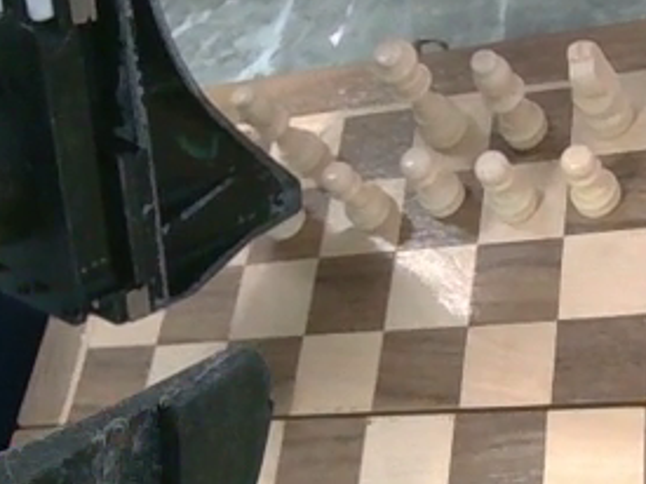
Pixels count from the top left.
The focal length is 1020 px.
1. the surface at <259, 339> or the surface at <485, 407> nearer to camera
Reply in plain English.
Measured from the camera, the closer of the surface at <259, 339> and the surface at <485, 407> is the surface at <485, 407>.
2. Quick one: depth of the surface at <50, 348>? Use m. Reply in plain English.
Measured from the camera, the surface at <50, 348> is 0.421 m away.
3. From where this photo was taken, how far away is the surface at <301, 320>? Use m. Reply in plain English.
The surface at <301, 320> is at a depth of 0.368 m.
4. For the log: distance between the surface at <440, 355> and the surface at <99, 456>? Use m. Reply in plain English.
The distance of the surface at <440, 355> from the surface at <99, 456> is about 0.227 m.
